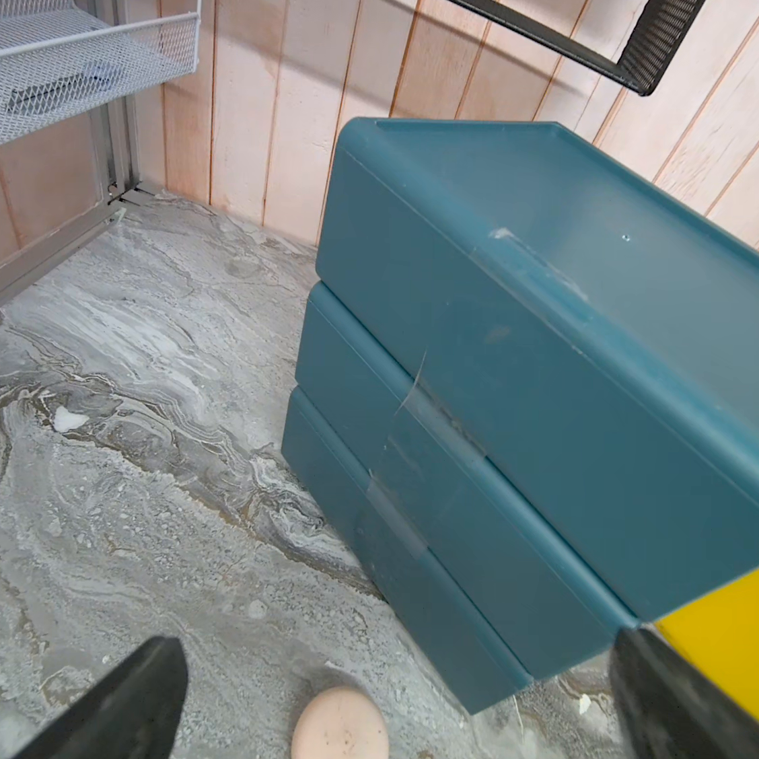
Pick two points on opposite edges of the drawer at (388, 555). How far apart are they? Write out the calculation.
Actual size: about 19.2 cm
Opposite edges: (285, 427), (503, 698)
Size in the image = sqrt((503 - 285)^2 + (698 - 427)^2) = 348 px
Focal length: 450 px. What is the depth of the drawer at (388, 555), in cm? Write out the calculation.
Distance = focal length * actual size / size in the image = 450 * 19.2 / 348 = 24.8 cm
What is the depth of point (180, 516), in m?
0.29
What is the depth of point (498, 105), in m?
0.45
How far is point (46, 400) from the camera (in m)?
0.31
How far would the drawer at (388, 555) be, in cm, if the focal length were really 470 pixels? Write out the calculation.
Distance = focal length * actual size / size in the image = 470 * 19.2 / 348 = 25.9 cm
